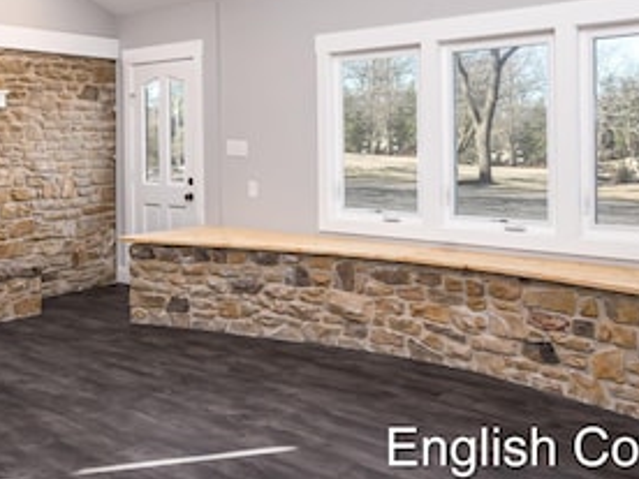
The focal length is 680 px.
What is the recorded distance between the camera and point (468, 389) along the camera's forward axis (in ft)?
13.3

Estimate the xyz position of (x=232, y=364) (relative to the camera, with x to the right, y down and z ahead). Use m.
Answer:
(-0.57, 0.77, 4.42)

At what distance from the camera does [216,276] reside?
508 centimetres

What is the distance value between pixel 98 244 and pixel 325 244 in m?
2.70

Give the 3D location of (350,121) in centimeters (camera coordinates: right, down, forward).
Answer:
(22, -93, 524)

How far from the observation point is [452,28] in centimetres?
458

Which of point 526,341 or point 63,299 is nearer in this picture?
point 526,341

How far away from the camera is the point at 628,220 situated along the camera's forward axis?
4.26 meters

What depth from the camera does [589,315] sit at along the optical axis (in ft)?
12.6

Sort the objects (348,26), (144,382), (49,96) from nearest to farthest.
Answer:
(144,382), (348,26), (49,96)

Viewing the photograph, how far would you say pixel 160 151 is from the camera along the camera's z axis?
6.30 meters

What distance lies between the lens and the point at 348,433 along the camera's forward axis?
345 centimetres

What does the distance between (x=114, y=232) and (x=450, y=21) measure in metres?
3.88

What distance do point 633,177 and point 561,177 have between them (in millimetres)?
383

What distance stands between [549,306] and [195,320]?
2503 mm

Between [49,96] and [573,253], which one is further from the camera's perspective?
[49,96]

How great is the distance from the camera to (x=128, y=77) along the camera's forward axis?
6.38 meters

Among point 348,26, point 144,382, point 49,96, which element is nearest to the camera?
point 144,382

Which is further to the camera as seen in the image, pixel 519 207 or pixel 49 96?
pixel 49 96

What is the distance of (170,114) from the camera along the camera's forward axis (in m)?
6.18

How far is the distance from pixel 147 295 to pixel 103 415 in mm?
1743

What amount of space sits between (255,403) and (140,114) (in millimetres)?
3622

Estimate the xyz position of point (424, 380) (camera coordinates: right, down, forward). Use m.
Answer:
(0.58, 0.79, 4.19)
